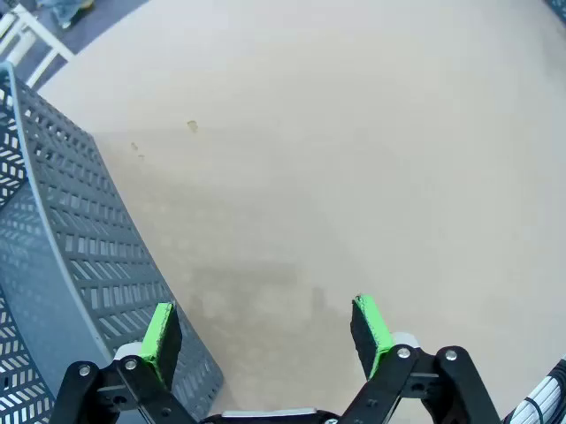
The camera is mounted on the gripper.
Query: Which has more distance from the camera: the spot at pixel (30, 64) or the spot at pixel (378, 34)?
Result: spot at pixel (30, 64)
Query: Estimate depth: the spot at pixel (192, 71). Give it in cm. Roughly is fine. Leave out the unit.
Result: 27
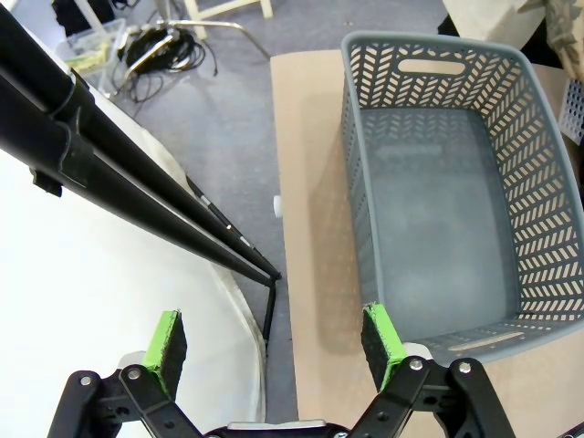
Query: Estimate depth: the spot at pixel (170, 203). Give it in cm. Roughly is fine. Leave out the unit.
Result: 31
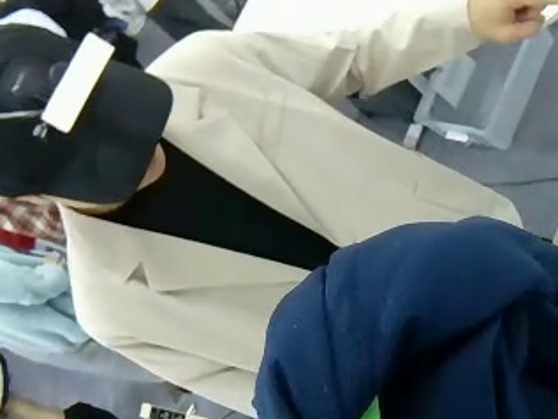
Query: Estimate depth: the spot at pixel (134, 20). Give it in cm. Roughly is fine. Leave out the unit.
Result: 323
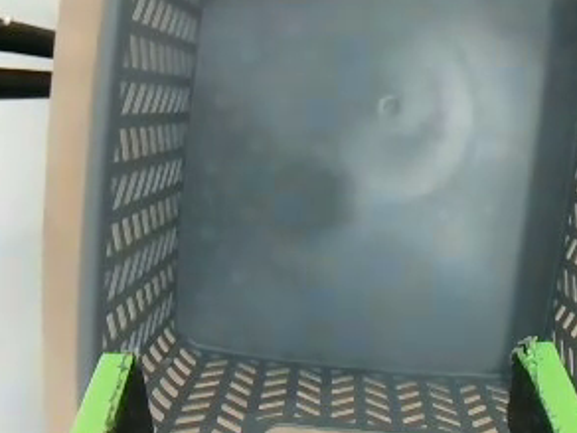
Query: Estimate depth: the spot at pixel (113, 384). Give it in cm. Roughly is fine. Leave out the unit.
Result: 13
